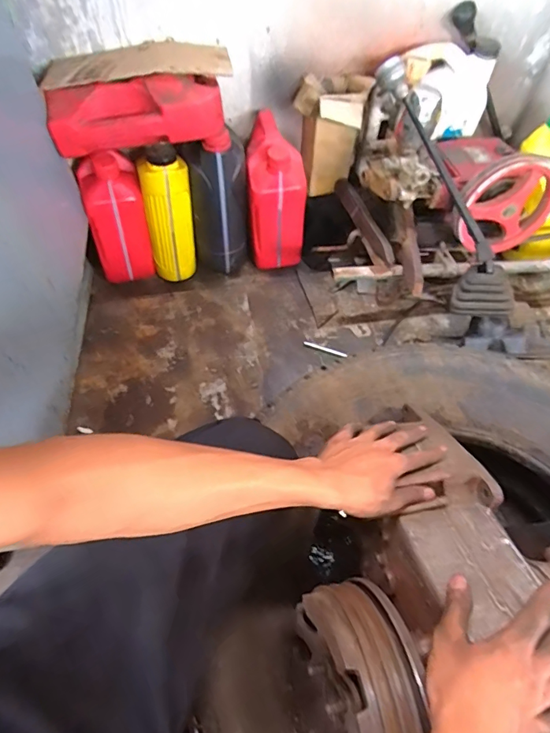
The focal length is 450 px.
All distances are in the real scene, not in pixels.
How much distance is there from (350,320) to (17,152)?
2.228 feet

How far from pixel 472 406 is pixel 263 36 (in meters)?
0.76

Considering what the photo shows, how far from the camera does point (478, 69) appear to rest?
867 millimetres

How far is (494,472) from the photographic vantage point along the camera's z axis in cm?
78.2

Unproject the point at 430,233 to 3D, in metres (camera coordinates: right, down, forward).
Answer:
(0.317, -0.271, 0.912)

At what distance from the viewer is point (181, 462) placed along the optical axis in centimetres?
34.9

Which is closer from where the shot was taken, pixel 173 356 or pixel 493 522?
pixel 493 522

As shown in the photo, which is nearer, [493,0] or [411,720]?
[411,720]

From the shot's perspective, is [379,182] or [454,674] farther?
[379,182]

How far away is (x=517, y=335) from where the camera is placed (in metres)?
0.79

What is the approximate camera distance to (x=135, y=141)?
779 mm

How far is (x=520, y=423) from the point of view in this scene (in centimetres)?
66.3

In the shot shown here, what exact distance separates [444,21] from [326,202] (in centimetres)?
39.0

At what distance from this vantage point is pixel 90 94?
72.8 centimetres

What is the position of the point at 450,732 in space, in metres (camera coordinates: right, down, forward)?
(0.119, 0.248, 0.303)

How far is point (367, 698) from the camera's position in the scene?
1.135ft

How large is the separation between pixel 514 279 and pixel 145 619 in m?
1.04

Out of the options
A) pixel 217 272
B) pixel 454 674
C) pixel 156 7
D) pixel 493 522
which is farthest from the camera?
pixel 217 272

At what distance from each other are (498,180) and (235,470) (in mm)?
738

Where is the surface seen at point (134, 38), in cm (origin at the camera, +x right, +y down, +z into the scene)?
(-25.7, -60.2, 82.1)

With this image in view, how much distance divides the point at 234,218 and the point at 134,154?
0.22 metres

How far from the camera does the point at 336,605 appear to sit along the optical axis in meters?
0.42

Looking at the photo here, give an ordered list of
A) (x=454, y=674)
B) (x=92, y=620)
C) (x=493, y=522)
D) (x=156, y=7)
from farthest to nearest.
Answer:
(x=156, y=7)
(x=493, y=522)
(x=92, y=620)
(x=454, y=674)
